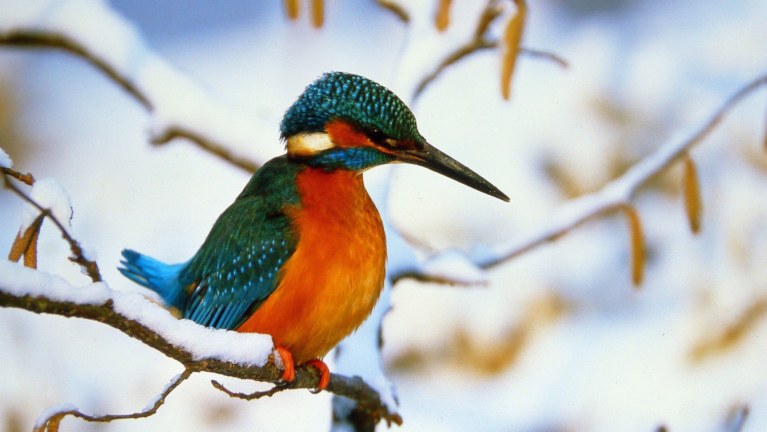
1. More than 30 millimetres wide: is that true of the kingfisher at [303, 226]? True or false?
true
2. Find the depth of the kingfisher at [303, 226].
279 millimetres
